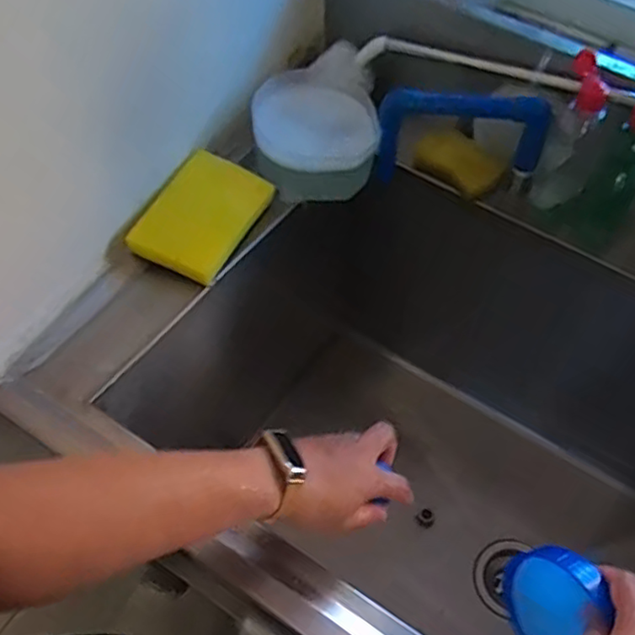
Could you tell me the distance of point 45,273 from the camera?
0.623 metres

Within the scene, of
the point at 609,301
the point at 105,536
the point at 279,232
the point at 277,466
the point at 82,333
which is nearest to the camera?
the point at 105,536

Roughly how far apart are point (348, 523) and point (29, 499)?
0.822 ft

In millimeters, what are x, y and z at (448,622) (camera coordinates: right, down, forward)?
(179, 419, 829)

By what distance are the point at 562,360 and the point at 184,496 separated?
44.66 inches

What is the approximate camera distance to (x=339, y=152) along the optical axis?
0.756m

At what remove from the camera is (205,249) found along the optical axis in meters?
0.695

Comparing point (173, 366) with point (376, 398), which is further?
point (376, 398)

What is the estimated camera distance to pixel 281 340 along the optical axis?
1.019 metres

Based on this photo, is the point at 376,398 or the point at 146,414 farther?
the point at 376,398

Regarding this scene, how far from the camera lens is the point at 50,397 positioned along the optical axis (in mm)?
609

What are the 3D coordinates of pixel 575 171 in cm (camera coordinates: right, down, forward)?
(29.0, -16.1, 74.0)

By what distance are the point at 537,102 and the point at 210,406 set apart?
1.844ft

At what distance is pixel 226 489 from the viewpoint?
426 mm

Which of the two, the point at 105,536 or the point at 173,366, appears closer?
the point at 105,536

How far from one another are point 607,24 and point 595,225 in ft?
0.722

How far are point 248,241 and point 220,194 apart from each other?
6.1 cm

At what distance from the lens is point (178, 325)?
67.6 cm

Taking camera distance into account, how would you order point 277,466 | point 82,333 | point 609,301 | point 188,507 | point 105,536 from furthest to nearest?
point 609,301 → point 82,333 → point 277,466 → point 188,507 → point 105,536

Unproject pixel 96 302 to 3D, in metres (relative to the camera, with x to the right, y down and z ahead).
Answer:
(-0.229, -0.012, 0.680)

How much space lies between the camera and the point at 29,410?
1.981ft

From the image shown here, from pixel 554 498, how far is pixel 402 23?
1.995 feet

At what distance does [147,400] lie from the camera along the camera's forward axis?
0.692m
